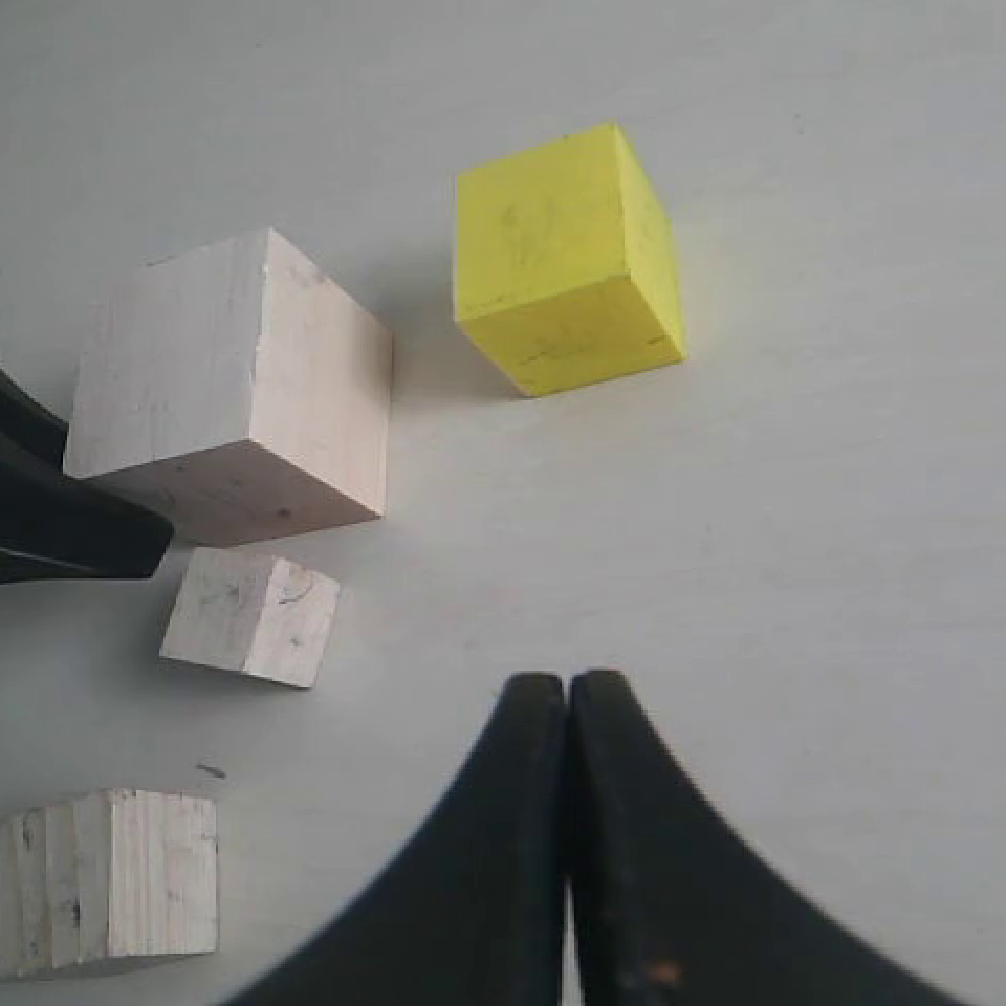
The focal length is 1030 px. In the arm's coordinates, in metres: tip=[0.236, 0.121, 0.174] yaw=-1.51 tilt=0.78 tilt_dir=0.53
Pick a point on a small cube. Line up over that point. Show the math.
Small cube: at (103, 875)
Spot straight below the gripper: (832, 790)
Gap right in the image ≈ -0.214 m
Gap up in the image ≈ -0.027 m
Image right, in the arm's axes = (cos(yaw), sin(yaw)) = (cos(-1.51), sin(-1.51)) = (0.061, -0.998)
Image up, in the arm's axes = (-sin(yaw), cos(yaw)) = (0.998, 0.061)
Move = gap right · image right + gap up · image up = -0.214 · (0.061, -0.998) + (-0.027) · (0.998, 0.061) = (-0.040, 0.212) m
Target = tip + move = (0.236, 0.121) + (-0.040, 0.212) = (0.196, 0.333) m
Distance to move = √((-0.040)² + 0.212²) = 0.216 m
Already lined up (within 0.02 m)? 0.216 ≥ 0.02, so no
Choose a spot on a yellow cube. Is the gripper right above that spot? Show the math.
Yellow cube: at (564, 246)
Spot straight below the gripper: (832, 790)
Gap right in the image ≈ -0.062 m
Gap up in the image ≈ 0.161 m
Image right, in the arm's axes = (cos(yaw), sin(yaw)) = (cos(-1.51), sin(-1.51)) = (0.061, -0.998)
Image up, in the arm's axes = (-sin(yaw), cos(yaw)) = (0.998, 0.061)
Move = gap right · image right + gap up · image up = -0.062 · (0.061, -0.998) + 0.161 · (0.998, 0.061) = (0.157, 0.072) m
Target = tip + move = (0.236, 0.121) + (0.157, 0.072) = (0.393, 0.193) m
Distance to move = √(0.157² + 0.072²) = 0.173 m
Lined up (within 0.02 m)? 0.173 ≥ 0.02, so no
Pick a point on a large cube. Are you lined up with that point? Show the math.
Large cube: at (233, 376)
Spot straight below the gripper: (832, 790)
Gap right in the image ≈ -0.169 m
Gap up in the image ≈ 0.124 m
Image right, in the arm's axes = (cos(yaw), sin(yaw)) = (cos(-1.51), sin(-1.51)) = (0.061, -0.998)
Image up, in the arm's axes = (-sin(yaw), cos(yaw)) = (0.998, 0.061)
Move = gap right · image right + gap up · image up = -0.169 · (0.061, -0.998) + 0.124 · (0.998, 0.061) = (0.113, 0.176) m
Target = tip + move = (0.236, 0.121) + (0.113, 0.176) = (0.349, 0.297) m
Distance to move = √(0.113² + 0.176²) = 0.209 m
Lined up (within 0.02 m)? 0.209 ≥ 0.02, so no
